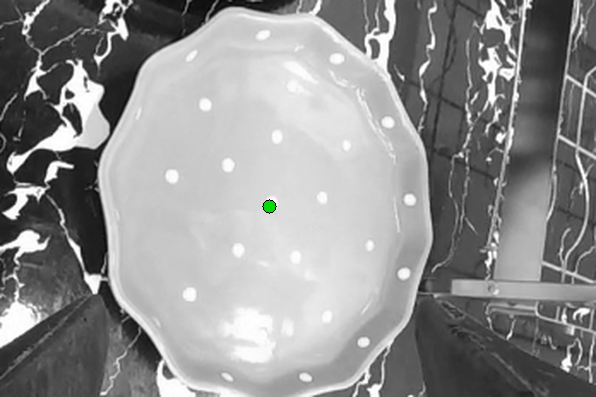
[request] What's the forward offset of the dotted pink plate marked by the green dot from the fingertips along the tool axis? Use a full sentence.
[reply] Ignoring sideways offset, the dotted pink plate marked by the green dot is ahead of the fingertips along the approach axis by 14.7 cm.
